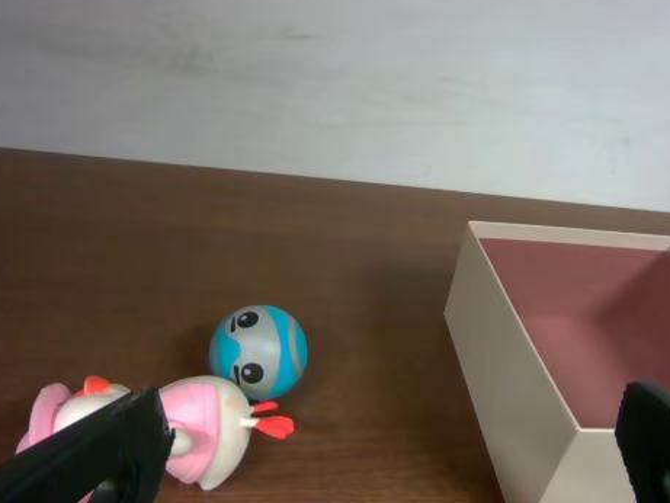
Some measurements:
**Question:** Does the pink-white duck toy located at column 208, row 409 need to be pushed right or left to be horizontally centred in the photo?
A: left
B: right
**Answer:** B: right

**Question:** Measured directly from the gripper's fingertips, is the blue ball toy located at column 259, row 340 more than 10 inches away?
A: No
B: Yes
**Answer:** A: No

